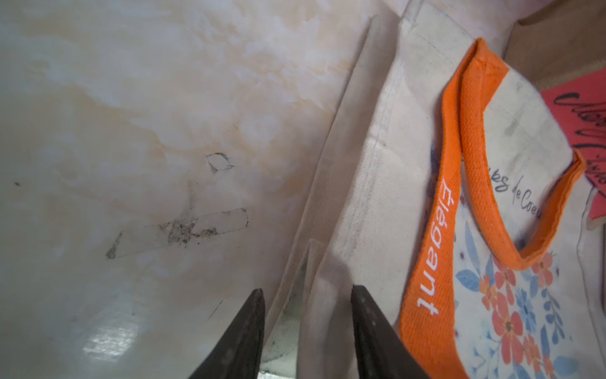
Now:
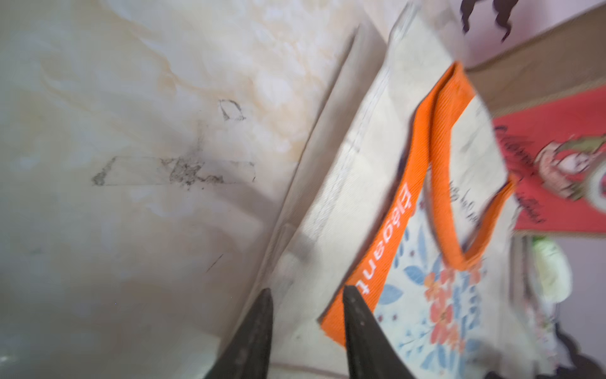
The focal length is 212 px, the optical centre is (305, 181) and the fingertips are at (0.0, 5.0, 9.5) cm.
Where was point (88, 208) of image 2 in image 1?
[105, 279]
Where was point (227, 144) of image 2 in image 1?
[218, 196]
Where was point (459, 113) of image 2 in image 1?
[492, 92]
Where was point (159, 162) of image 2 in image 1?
[158, 228]
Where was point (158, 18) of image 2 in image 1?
[142, 97]
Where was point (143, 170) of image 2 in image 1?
[145, 238]
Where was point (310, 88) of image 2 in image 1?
[302, 114]
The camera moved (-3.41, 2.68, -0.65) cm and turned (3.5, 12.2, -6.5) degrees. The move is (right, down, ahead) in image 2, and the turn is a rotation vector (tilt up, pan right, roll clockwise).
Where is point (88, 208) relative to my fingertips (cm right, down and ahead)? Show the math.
Same point in image 1: (105, 279)
Lens distortion: small
With the camera's turn undone = (105, 279) rotated by (-3.5, -12.2, 6.5) degrees = (-30, 293)
Disparity in x = -30 - 88 = -118 px
Pixels from centre = -30 - 305 = -335 px
Depth = (focal length × move right - pixels from centre × move ahead) / disparity = (212 × (-3.41) - (-335) × (-0.65)) / (-118) = (-722.92 - 217.75) / (-118) = -940.67 / (-118) = 8.0 cm
Right of the camera = (x - centre x) × depth / focal length = (88 - 305) × 8.0 / 212 = -8.2 cm
Down from the camera = (y - centre y) × depth / focal length = (208 - 181) × 8.0 / 212 = 1.0 cm
Offset = (right, down, depth) - fingertips = (-8.2, 1.0, 8.0) - (0.0, 5.0, 9.5) = (-8.2, -4.0, -1.5) cm
Would the fingertips close on that exact spot? no
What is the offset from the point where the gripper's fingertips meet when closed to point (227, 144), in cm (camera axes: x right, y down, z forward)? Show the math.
Same point in image 1: (218, 196)
Lens distortion: small
With the camera's turn undone = (218, 196) rotated by (-3.5, -12.2, 6.5) degrees = (157, 198)
Disparity in x = 157 - 227 = -70 px
Pixels from centre = 157 - 305 = -148 px
Depth = (focal length × move right - pixels from centre × move ahead) / disparity = (212 × (-3.41) - (-148) × (-0.65)) / (-70) = (-722.92 - 96.2) / (-70) = -819.12 / (-70) = 11.7 cm
Right of the camera = (x - centre x) × depth / focal length = (227 - 305) × 11.7 / 212 = -4.3 cm
Down from the camera = (y - centre y) × depth / focal length = (144 - 181) × 11.7 / 212 = -2.0 cm
Offset = (right, down, depth) - fingertips = (-4.3, -2.0, 11.7) - (0.0, 5.0, 9.5) = (-4.3, -7.0, 2.2) cm
Would the fingertips close on that exact spot? no
